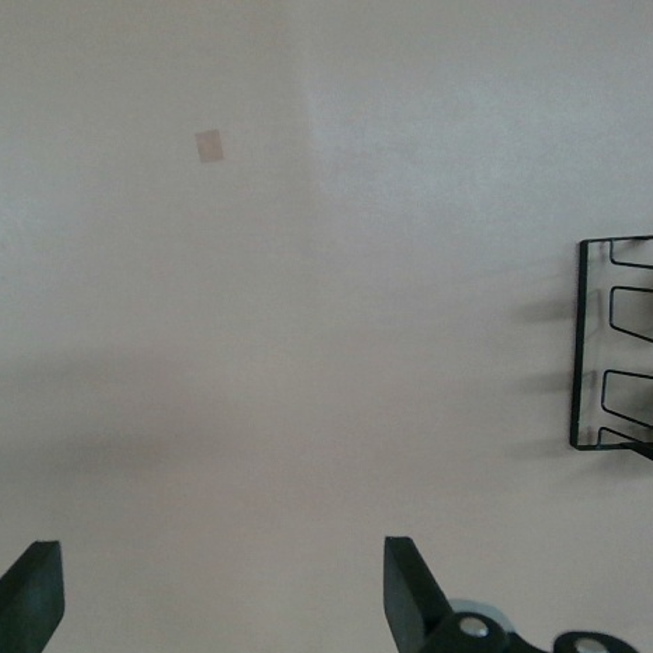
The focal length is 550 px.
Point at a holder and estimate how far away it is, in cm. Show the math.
Pixel: (635, 344)
Edges: (634, 448), (644, 236)
Size in the image = √((644 − 634)² + (448 − 236)²) = 212 px
True size ≈ 22.8 cm
Distance = focal length × true size ÷ size in the image = 550 × 22.8 ÷ 212 = 59.2 cm
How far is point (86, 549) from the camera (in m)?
0.61
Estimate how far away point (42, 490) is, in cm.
60.1
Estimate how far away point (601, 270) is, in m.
0.56
